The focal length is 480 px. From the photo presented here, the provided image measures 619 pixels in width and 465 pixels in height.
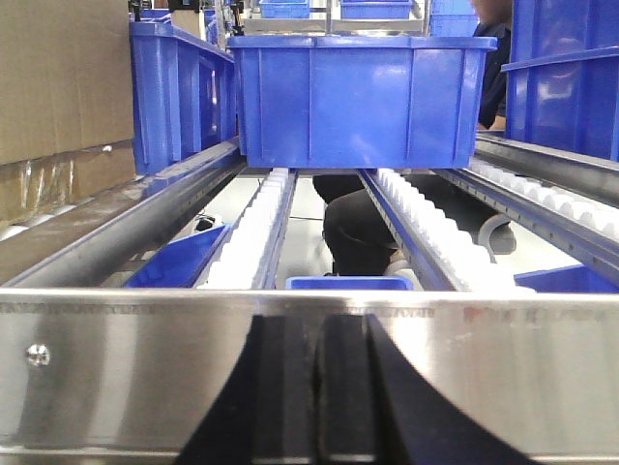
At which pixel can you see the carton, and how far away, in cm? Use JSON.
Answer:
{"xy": [58, 86], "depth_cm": 40.4}

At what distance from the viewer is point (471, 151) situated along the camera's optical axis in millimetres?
673

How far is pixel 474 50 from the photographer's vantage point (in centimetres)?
62.1

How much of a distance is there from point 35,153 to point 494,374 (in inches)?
14.17

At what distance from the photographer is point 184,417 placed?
0.617 ft

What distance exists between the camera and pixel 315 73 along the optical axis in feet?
2.073

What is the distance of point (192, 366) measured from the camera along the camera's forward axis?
0.618ft

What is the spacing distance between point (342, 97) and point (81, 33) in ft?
1.062

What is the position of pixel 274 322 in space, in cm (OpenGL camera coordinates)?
(-0.7, -2.3, -10.3)

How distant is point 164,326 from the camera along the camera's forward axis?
0.189 meters

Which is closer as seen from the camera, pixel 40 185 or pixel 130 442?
pixel 130 442

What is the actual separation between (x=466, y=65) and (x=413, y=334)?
523 mm

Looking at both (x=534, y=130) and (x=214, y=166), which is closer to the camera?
(x=214, y=166)

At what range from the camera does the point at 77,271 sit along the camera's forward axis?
0.280 m

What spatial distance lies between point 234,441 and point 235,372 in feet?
0.063

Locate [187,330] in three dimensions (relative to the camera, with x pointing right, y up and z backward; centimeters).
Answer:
(-4.8, -4.5, -18.9)

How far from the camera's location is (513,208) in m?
0.541

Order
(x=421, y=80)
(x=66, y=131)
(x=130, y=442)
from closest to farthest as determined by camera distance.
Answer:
(x=130, y=442) < (x=66, y=131) < (x=421, y=80)
